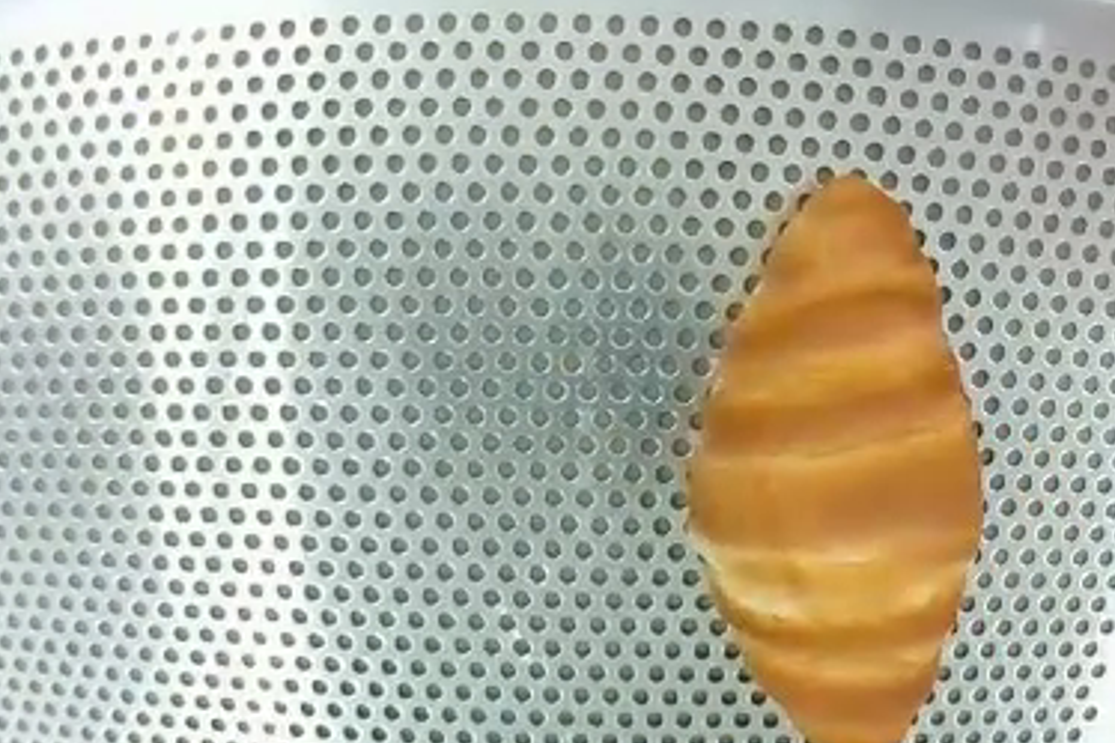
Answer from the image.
**Question:** Range to the croissant?
**Answer:** About 23.3 centimeters

**Question:** Range to the perforated metal tray?
**Answer:** About 26.0 centimeters

**Question:** Looking at the picture, what's the actual width of the croissant?
**Answer:** About 6.8 centimeters

**Question:** How long is the croissant in actual size?
**Answer:** About 11.7 centimeters

**Question:** Between the perforated metal tray seen at (284,270) and the croissant seen at (833,487), what's the distance?
**Answer:** About 14.5 centimeters

